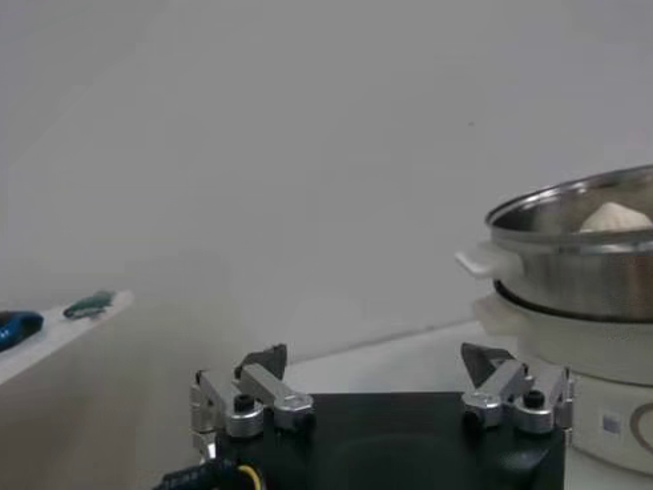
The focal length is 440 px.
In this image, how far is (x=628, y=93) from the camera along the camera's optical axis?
0.658 metres

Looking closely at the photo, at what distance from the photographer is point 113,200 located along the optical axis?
0.693 metres

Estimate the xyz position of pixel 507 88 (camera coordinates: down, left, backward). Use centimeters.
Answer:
(-24.3, -28.3, -66.5)

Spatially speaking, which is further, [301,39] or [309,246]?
[309,246]

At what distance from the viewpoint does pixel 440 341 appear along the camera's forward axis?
0.697 metres

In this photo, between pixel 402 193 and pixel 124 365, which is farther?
pixel 124 365

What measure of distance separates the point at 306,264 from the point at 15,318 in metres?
0.388

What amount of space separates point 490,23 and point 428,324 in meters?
0.490

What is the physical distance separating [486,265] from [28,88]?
26.80 inches

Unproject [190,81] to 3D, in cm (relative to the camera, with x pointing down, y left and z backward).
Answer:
(-24.0, 19.9, -65.8)

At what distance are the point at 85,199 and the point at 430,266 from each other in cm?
55.7

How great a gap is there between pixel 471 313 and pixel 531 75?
39.8 cm

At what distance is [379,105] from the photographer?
26.44 inches

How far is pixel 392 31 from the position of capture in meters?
0.649

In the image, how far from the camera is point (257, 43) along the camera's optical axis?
64.9cm

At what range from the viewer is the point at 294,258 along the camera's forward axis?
723 mm

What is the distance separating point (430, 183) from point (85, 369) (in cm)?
65.9

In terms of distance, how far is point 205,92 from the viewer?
661mm

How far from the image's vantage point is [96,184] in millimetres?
687

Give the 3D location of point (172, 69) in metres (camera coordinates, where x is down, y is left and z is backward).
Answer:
(-0.256, 0.225, -0.654)

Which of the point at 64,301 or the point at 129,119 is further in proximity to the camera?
the point at 64,301
